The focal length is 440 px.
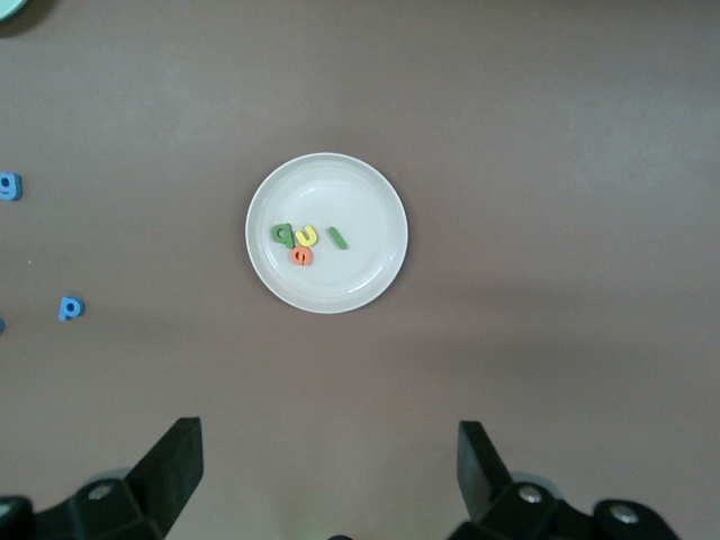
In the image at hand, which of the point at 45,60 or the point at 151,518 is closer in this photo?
the point at 151,518

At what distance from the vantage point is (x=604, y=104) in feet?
1.733

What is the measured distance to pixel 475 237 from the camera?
561 mm

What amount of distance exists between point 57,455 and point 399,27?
2.430ft

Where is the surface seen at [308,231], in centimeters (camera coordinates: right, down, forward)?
(-6.8, -5.1, 54.7)

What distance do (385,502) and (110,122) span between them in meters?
0.635

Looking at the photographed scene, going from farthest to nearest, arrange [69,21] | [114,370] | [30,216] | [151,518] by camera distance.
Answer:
[114,370] → [30,216] → [69,21] → [151,518]

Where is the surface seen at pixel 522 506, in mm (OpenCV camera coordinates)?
(37, 54, 100)

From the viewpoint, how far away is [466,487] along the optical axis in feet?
0.449

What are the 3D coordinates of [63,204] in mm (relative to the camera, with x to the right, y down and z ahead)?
(-379, -86, 547)

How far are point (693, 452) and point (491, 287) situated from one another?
396mm

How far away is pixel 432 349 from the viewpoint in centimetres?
59.1

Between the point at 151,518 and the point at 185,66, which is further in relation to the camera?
the point at 185,66

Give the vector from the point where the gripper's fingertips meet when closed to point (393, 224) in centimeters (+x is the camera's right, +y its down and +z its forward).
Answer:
(4.9, -11.9, 38.0)

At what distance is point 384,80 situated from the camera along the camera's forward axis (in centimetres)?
52.1

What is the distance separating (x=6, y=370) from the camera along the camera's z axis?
59.3 cm

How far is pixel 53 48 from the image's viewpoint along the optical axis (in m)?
0.510

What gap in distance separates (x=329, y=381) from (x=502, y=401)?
0.799 ft

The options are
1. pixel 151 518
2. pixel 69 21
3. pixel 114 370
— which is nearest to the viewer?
pixel 151 518

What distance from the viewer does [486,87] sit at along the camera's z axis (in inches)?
20.60

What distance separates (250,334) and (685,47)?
646 millimetres

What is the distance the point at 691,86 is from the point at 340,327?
528 millimetres

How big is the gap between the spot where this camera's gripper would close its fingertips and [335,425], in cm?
47.6

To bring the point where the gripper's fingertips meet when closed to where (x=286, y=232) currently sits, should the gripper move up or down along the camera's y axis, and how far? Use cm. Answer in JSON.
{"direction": "up", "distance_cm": 10.9}

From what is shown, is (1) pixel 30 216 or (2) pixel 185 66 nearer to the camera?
(2) pixel 185 66

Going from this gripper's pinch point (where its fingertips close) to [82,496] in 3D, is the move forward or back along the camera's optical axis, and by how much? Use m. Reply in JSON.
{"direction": "back", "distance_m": 0.061}

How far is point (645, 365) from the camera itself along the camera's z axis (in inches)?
23.56
